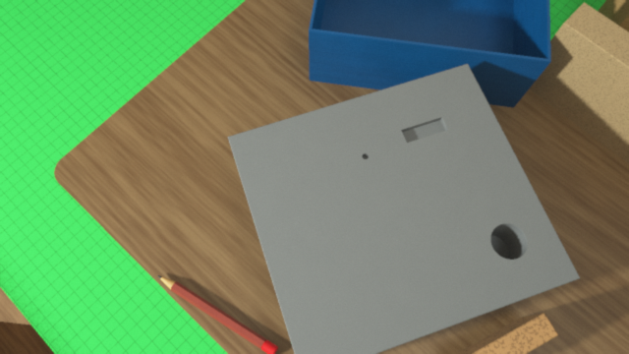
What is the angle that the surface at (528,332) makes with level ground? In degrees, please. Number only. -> 0
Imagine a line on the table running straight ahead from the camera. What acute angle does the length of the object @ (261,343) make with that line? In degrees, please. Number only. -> 59
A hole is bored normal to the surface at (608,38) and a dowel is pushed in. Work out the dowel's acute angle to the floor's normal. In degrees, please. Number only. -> 0
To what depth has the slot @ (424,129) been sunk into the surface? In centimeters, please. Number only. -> 0.5
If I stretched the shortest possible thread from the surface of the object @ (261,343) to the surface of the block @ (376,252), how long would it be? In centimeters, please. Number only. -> 1.4
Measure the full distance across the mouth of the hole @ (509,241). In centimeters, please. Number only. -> 2.6
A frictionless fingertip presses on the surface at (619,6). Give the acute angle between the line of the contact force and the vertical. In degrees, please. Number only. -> 90
